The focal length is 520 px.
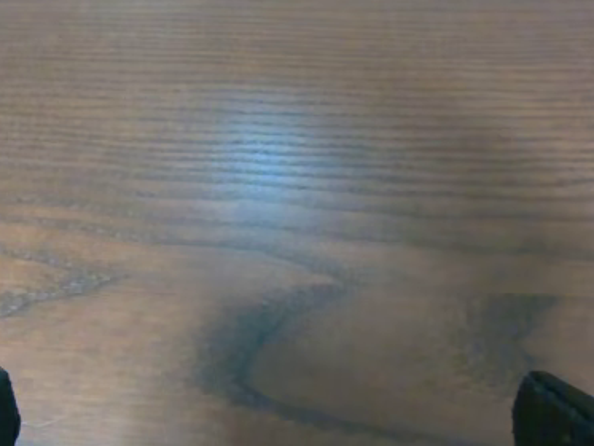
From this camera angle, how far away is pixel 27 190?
0.648 feet

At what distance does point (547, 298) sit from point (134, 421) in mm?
149

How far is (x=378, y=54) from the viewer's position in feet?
0.784

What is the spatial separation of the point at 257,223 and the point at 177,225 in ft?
0.100

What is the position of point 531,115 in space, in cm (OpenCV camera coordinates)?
(10.0, -4.6, 22.9)

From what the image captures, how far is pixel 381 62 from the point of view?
237mm

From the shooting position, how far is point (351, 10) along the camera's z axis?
0.251m

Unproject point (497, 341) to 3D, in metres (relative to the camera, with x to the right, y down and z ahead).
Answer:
(0.069, 0.041, 0.184)

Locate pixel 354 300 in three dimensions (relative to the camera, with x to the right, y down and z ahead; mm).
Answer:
(20, 28, 187)

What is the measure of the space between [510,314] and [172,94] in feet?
0.527

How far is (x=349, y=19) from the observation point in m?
0.248

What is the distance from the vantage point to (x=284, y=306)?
18.4 centimetres

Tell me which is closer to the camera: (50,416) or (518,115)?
(50,416)

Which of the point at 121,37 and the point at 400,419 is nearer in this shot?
the point at 400,419

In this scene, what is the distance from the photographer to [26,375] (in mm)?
167

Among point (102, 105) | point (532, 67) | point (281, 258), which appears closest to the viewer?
point (281, 258)

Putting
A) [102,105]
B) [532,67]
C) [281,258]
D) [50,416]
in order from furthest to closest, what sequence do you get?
1. [532,67]
2. [102,105]
3. [281,258]
4. [50,416]

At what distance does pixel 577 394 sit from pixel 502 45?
201mm

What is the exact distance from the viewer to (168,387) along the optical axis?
169 millimetres

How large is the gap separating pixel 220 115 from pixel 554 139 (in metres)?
0.141

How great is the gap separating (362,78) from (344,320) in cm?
11.1

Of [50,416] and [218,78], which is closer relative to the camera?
[50,416]

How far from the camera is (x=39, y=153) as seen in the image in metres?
0.205
